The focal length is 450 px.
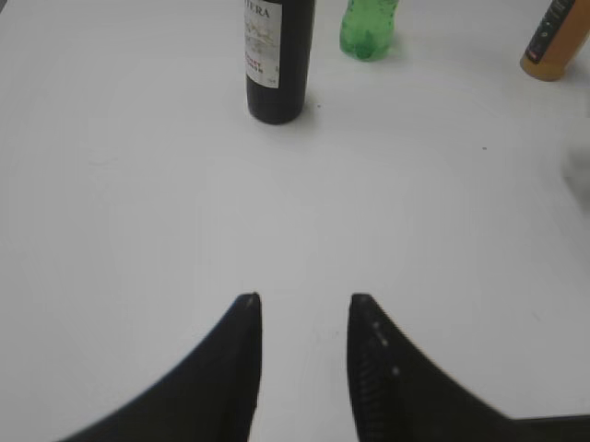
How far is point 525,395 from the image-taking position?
1.022 feet

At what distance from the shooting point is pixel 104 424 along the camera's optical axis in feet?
0.212

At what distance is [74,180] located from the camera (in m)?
0.397

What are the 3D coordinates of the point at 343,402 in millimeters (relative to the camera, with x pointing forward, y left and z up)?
(299, -30, -128)

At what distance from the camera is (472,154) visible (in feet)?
1.514

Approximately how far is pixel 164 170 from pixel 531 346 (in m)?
0.332

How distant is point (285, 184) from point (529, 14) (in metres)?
0.499

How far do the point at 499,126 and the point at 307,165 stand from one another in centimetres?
22.2

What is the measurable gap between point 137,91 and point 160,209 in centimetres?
16.4

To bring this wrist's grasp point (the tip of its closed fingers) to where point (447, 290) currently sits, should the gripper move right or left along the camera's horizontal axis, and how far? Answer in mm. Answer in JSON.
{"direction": "right", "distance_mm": 116}

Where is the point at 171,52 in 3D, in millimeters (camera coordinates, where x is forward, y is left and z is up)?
(528, 147, 180)

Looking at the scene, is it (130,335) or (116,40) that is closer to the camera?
(130,335)

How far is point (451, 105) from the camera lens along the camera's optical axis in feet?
1.672

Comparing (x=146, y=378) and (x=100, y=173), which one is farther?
(x=100, y=173)

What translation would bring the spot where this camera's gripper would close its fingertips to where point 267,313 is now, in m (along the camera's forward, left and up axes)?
(0.213, 0.024, -0.046)

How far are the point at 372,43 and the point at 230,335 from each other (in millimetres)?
496

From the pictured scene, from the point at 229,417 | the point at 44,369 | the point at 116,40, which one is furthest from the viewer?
the point at 116,40

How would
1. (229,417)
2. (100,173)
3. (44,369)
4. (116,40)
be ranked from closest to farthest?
(229,417) < (44,369) < (100,173) < (116,40)

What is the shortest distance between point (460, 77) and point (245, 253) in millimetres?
355

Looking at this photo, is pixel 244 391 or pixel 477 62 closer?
pixel 244 391

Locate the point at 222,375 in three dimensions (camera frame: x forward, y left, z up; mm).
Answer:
(80, 13, -30)

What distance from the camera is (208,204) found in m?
0.392

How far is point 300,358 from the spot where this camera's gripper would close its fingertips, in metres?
0.207

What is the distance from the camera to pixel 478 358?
32.6 cm

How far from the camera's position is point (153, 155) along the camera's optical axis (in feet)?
1.390

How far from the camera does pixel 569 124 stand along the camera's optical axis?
0.504 metres

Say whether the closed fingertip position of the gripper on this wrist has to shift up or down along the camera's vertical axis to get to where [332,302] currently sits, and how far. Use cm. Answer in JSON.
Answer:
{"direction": "down", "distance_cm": 4.0}
